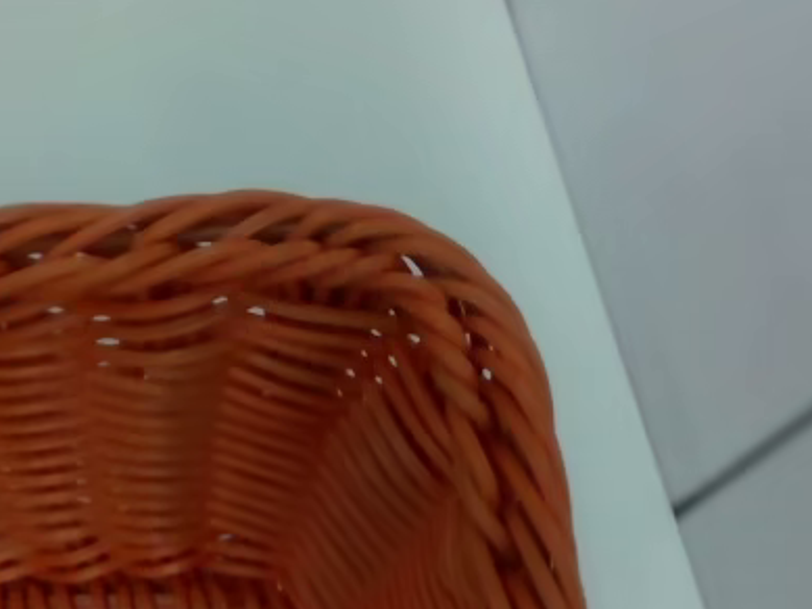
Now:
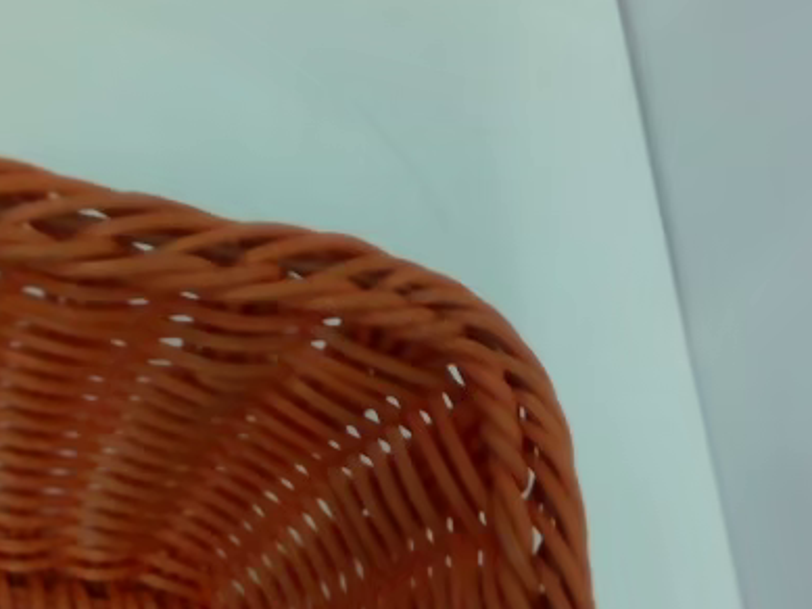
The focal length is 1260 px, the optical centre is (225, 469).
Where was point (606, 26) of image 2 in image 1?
out of view
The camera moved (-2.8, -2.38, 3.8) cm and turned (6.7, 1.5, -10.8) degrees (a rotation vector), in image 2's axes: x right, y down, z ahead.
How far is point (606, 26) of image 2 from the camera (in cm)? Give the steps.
In image 1: out of view, so can't triangulate
Estimated depth: about 40.4 cm
